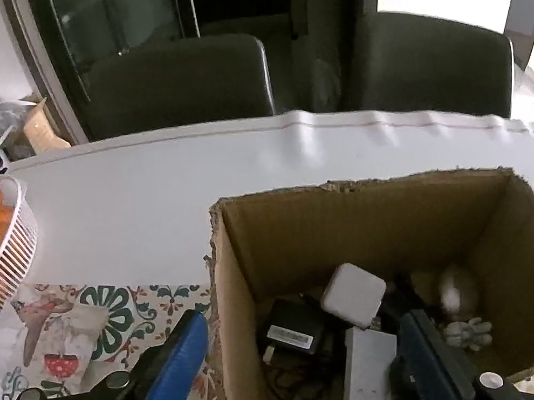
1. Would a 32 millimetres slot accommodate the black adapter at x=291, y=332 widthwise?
Nope
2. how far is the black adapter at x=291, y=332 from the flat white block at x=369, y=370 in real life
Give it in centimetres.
Approximately 7 centimetres.
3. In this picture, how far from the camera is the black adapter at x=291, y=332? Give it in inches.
About 11 inches.
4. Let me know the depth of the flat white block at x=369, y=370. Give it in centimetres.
Somewhere near 25 centimetres.
